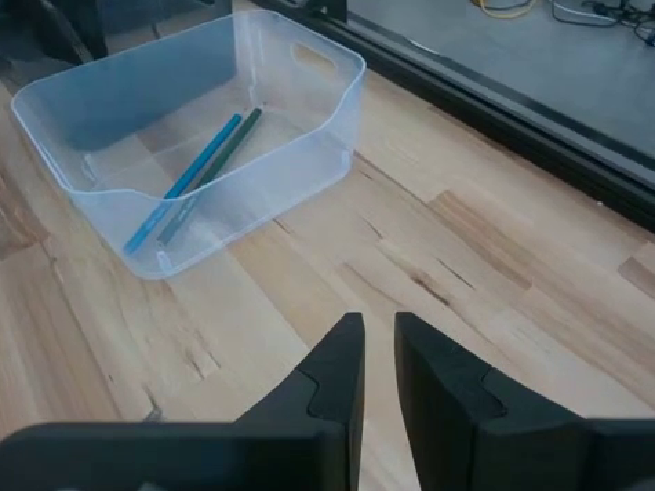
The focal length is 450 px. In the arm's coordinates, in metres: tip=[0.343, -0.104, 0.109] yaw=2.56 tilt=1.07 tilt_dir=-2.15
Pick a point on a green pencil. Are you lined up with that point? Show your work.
Green pencil: at (178, 219)
Going straight down, the gripper lands at: (361, 473)
Offset right in the image: about -0.102 m
Offset up in the image: about 0.124 m
Image right, in the arm's axes = (cos(yaw), sin(yaw)) = (cos(2.56), sin(2.56)) = (-0.836, 0.549)
Image up, in the arm's axes = (-sin(yaw), cos(yaw)) = (-0.549, -0.836)
Move = offset right * image right + offset up * image up = -0.102 * (-0.836, 0.549) + 0.124 * (-0.549, -0.836) = (0.017, -0.160) m
Goal = tip + move = (0.343, -0.104) + (0.017, -0.160) = (0.360, -0.264) m
Distance to move = sqrt(0.017^2 + (-0.160)^2) = 0.161 m
Lined up (within 0.02 m)? 0.161 >= 0.02, so no
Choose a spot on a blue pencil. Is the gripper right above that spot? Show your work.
Blue pencil: at (190, 173)
Going straight down, the gripper lands at: (361, 473)
Offset right in the image: about -0.120 m
Offset up in the image: about 0.205 m
Image right, in the arm's axes = (cos(yaw), sin(yaw)) = (cos(2.56), sin(2.56)) = (-0.836, 0.549)
Image up, in the arm's axes = (-sin(yaw), cos(yaw)) = (-0.549, -0.836)
Move = offset right * image right + offset up * image up = -0.120 * (-0.836, 0.549) + 0.205 * (-0.549, -0.836) = (-0.012, -0.237) m
Goal = tip + move = (0.343, -0.104) + (-0.012, -0.237) = (0.331, -0.341) m
Distance to move = sqrt((-0.012)^2 + (-0.237)^2) = 0.237 m
Lined up (within 0.02 m)? 0.237 >= 0.02, so no
